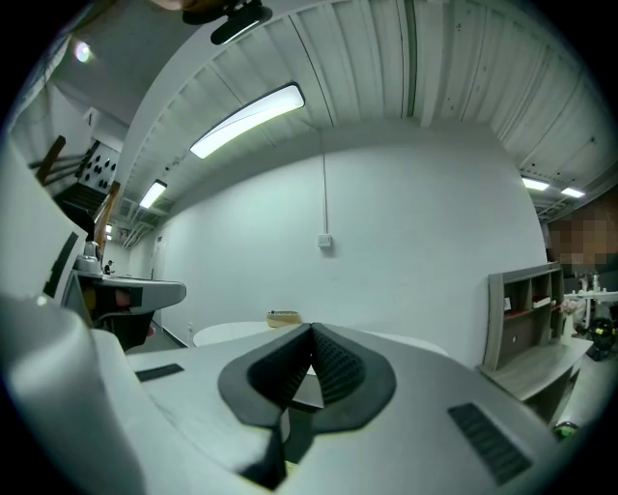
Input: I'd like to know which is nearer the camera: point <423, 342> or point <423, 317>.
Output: Point <423, 342>
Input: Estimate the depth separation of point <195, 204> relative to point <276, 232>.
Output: Around 2.2 ft
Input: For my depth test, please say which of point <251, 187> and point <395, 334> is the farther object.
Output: Point <251, 187>
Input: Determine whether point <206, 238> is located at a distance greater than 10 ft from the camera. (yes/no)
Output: No
